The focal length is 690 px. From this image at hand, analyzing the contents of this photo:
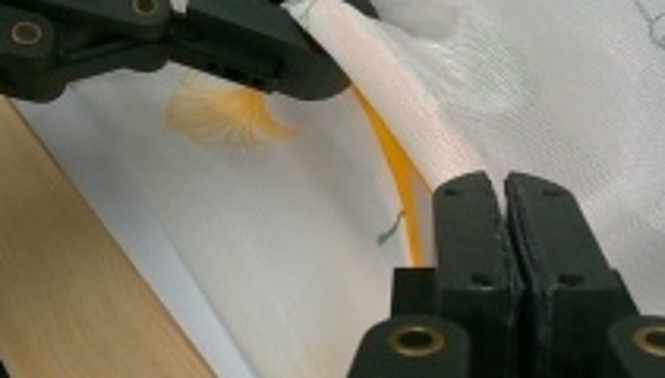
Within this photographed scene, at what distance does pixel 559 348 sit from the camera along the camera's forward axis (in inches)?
2.88

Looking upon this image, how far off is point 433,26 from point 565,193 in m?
0.122

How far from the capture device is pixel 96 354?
8.52 inches

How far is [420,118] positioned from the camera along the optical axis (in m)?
0.125

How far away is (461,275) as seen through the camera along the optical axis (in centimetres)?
7.9

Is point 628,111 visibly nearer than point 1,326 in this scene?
Yes

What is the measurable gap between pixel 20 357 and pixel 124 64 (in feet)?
0.390

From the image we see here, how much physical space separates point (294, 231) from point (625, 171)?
0.289 feet

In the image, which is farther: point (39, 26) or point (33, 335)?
point (33, 335)

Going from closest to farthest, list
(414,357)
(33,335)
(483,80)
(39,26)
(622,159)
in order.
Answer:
1. (414,357)
2. (39,26)
3. (622,159)
4. (483,80)
5. (33,335)

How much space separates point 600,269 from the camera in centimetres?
7.6

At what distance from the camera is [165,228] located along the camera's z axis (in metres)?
0.206

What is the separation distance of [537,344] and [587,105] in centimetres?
11.9

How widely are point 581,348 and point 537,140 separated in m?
0.113

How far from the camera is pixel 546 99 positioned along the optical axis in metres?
0.184

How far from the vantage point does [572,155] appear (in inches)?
6.77

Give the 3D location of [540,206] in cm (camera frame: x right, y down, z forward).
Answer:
(2.9, 0.2, 9.3)

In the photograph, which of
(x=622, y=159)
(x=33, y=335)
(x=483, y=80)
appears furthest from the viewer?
(x=33, y=335)

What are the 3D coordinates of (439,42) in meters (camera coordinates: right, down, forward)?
(0.033, -0.044, 0.206)

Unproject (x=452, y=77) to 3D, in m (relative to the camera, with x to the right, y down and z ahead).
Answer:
(0.035, -0.033, 0.198)

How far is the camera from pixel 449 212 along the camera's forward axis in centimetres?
9.4

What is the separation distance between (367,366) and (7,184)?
0.235 m

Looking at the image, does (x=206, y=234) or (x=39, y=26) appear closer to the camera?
(x=39, y=26)
